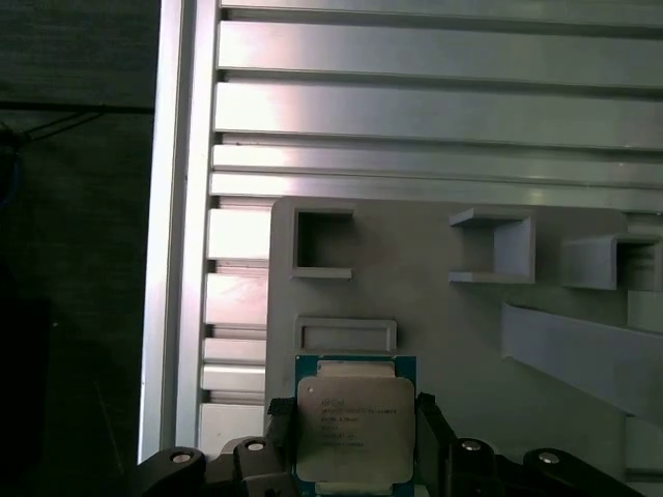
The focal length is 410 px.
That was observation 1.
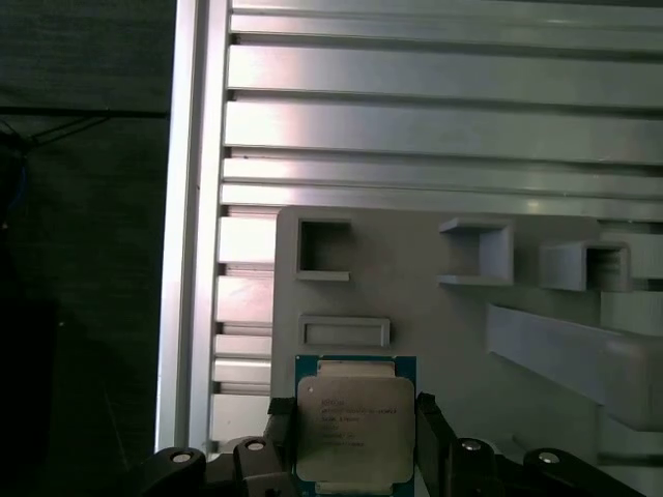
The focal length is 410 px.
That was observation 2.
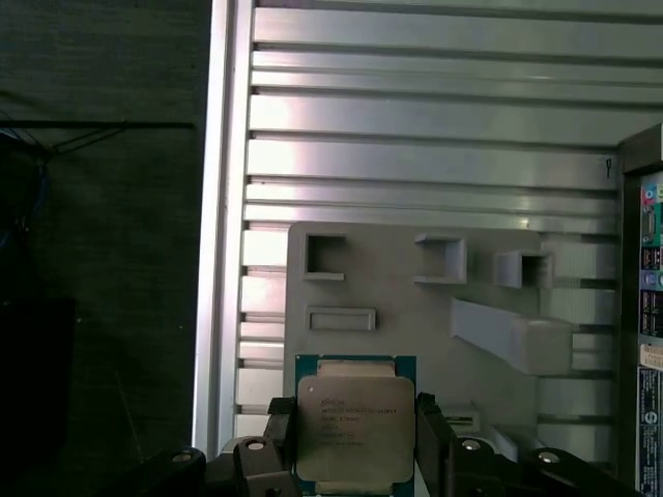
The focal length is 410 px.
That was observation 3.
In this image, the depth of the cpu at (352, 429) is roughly 14.8cm.
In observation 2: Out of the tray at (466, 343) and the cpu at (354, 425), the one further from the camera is the tray.
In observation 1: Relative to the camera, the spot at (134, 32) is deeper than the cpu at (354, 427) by 98.3cm.
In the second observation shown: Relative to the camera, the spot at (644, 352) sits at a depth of 13.3cm.
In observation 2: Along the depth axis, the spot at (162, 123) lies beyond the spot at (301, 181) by 85.0cm.
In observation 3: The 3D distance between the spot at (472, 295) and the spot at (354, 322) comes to 10.4cm.
